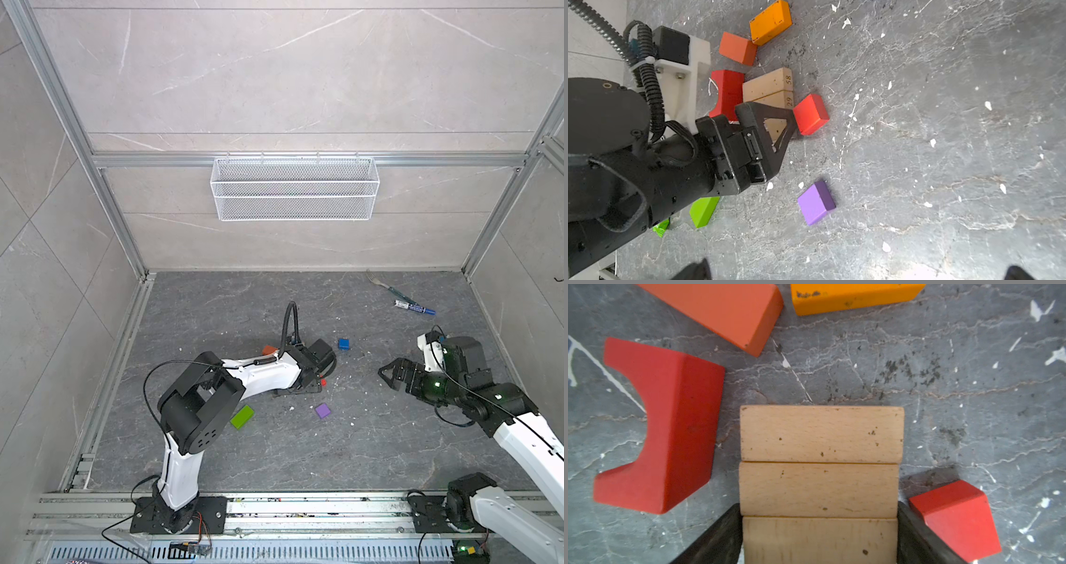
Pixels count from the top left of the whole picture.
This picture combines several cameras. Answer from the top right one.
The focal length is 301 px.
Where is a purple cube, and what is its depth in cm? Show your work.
Location: (815, 203)
Opposite edges: (801, 212), (831, 190)
Span in the image = sqrt((831 - 801)^2 + (212 - 190)^2) = 37 px
True span ≈ 3.6 cm
Depth = focal length * true span / span in the image = 301 * 3.6 / 37 = 29.3 cm
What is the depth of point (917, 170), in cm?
25.3
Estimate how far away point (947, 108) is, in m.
0.241
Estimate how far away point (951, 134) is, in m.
0.239
